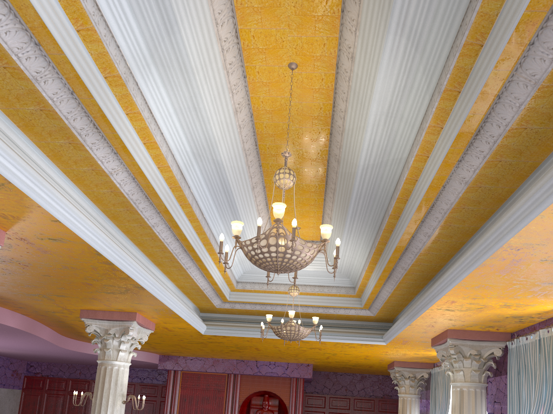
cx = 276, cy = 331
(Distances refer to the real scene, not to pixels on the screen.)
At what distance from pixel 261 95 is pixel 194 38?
131cm

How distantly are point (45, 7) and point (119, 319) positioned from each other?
233 inches

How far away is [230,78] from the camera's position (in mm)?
4447

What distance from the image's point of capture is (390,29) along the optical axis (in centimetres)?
338

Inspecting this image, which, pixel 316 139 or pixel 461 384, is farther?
pixel 461 384

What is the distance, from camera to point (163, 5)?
3.30 meters

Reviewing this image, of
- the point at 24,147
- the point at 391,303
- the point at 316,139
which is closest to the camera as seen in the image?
the point at 24,147

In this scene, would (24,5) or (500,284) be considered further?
(500,284)

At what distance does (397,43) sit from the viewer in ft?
11.5

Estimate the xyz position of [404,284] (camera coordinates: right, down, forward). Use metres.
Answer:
(2.06, -0.74, 7.42)

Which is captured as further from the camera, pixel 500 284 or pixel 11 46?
pixel 500 284

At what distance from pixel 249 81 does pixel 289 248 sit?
7.27 feet

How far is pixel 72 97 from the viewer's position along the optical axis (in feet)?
11.5

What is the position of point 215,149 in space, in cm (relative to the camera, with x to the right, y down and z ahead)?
(-67, -201, 509)

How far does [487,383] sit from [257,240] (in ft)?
22.0

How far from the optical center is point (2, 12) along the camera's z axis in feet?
8.96

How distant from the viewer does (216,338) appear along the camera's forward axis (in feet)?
35.3

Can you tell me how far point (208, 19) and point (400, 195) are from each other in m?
2.60

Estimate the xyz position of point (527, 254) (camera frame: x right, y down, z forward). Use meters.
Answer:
(2.33, -0.72, 4.29)

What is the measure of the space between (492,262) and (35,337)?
9.59 metres

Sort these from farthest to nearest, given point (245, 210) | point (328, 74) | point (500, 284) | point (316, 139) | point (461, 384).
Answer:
1. point (461, 384)
2. point (245, 210)
3. point (316, 139)
4. point (500, 284)
5. point (328, 74)

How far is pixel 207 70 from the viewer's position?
4084 millimetres

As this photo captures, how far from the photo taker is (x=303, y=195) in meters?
7.09
